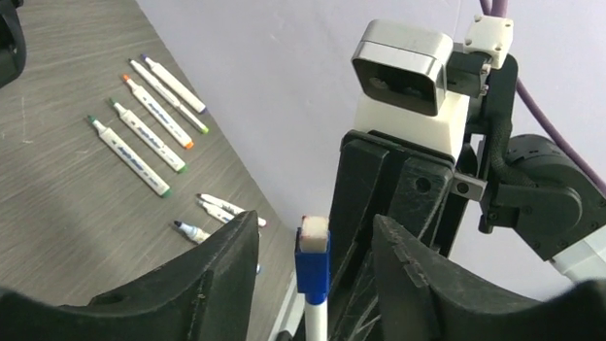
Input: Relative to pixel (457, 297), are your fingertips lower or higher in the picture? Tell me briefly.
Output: In the picture, the fingertips appear higher than pixel (457, 297).
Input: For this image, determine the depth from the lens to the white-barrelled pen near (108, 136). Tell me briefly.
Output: Looks like 41.4 cm.
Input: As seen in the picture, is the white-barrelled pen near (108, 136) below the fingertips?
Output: No.
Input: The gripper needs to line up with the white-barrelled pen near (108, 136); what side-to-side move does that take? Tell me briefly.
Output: 20.9 cm left, more or less.
